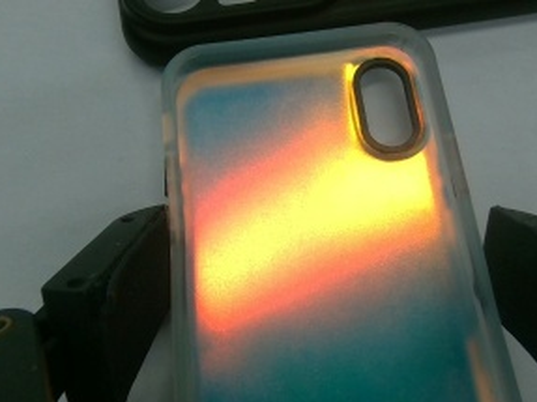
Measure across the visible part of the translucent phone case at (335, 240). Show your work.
Actual size: about 6.5 cm
Edges: (171, 247), (478, 235)
Apparent size = sqrt((478 - 171)^2 + (247 - 235)^2) = 307 px
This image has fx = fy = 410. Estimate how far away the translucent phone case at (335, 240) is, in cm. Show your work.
Depth = focal length * actual size / apparent size = 410 * 6.5 / 307 = 8.7 cm
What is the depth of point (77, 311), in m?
0.061
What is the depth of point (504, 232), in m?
0.081
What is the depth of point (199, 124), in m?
0.093
